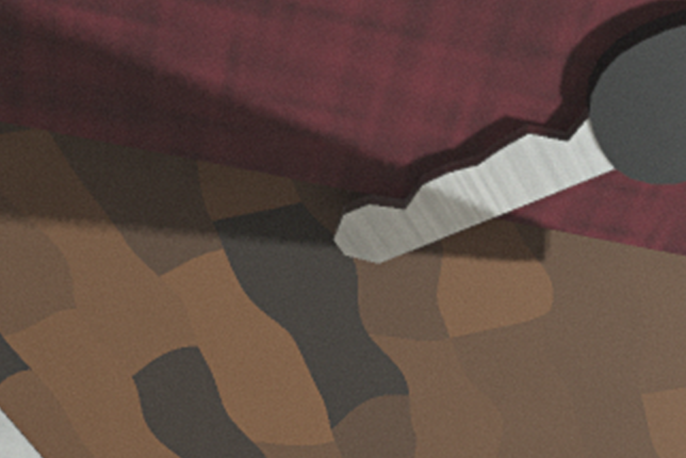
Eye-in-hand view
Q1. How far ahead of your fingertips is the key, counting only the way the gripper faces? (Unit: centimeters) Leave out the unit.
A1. 2.3

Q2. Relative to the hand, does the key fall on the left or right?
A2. right

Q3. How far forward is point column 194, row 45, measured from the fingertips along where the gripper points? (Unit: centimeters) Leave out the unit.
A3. 2.7

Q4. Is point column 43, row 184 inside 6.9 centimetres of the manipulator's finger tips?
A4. yes

